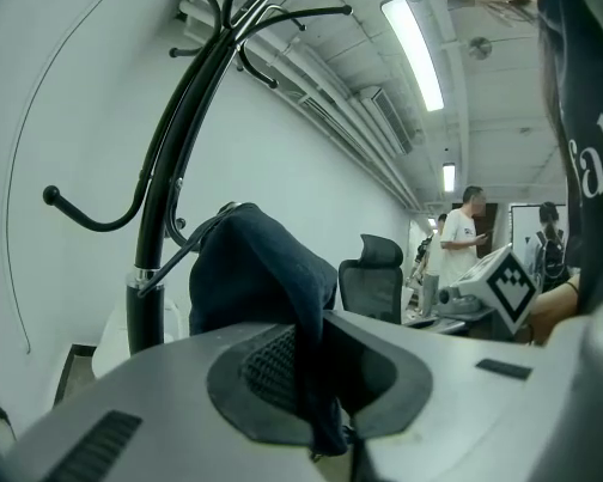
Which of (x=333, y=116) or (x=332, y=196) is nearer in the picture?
(x=333, y=116)

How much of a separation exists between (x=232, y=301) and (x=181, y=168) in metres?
0.181

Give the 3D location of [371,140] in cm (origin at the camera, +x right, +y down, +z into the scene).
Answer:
(95.3, -136.2, 212.4)

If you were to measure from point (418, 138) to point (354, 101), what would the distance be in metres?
1.358

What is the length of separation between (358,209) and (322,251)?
1.060 m

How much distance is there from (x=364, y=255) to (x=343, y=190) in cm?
184.8

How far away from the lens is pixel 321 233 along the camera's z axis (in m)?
2.209

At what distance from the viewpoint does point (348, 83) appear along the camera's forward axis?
1581mm

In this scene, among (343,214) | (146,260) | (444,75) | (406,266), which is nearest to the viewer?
(146,260)

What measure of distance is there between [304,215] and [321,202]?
0.334 meters

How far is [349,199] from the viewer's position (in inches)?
102.62

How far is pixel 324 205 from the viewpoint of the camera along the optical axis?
2.218m

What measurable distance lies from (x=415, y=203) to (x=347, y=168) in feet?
8.361

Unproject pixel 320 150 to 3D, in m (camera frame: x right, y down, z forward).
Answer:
(0.228, -1.144, 2.085)

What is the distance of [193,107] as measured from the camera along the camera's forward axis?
18.1 centimetres

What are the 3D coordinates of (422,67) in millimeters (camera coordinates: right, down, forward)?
(1000, -1413, 902)

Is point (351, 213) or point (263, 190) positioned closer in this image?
point (263, 190)

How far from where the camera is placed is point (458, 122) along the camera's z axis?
5.231 feet

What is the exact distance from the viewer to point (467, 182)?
286.6cm

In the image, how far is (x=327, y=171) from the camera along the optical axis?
2203mm

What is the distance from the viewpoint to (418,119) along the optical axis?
1.631m

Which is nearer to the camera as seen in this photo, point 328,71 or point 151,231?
point 151,231

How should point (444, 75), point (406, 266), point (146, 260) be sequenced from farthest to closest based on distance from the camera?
point (406, 266) > point (444, 75) > point (146, 260)
